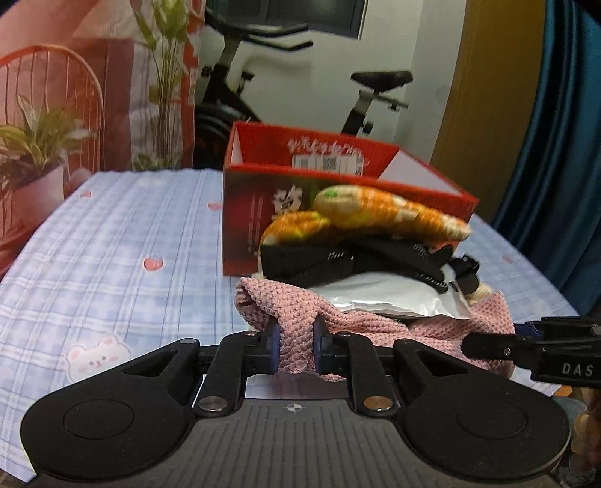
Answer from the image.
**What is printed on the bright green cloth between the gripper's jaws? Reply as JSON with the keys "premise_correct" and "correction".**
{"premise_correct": false, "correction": "The cloth is pink, not bright green, and it has a knitted texture with no visible print."}

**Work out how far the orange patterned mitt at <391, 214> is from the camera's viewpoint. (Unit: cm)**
The distance between the lens and the orange patterned mitt at <391, 214> is 22.0 cm.

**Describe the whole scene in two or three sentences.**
A table with a light checked cover holds an open red box with a pile of fabric and packaging in front of it, including a pink textured cloth. A black gripper fills the bottom of the view. Behind the table are an exercise bike, a plant-print hanging on the left and a dark blue-green curtain on the right.

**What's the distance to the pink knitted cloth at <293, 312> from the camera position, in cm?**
Looking through the camera, the pink knitted cloth at <293, 312> is about 13.9 cm away.

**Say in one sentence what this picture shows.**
A black gripper reaches over a table towards a pile of soft items in front of an open box, with an exercise bike in the background.

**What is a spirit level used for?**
It is used to check whether a surface is perfectly horizontal or vertical.

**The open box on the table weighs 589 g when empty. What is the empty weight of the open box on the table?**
589 g

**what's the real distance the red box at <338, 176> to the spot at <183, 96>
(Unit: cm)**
The red box at <338, 176> and the spot at <183, 96> are 83.8 cm apart.

